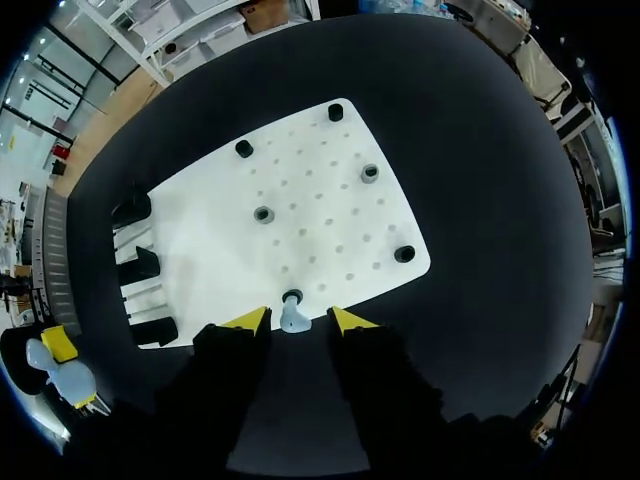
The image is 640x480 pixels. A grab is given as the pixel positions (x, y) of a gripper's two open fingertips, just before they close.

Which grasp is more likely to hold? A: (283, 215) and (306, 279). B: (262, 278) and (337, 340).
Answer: B

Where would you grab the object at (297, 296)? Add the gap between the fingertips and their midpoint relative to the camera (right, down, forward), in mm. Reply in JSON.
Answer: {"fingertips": [[273, 320], [321, 293]], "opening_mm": 37, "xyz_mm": [-7, 49, 133]}

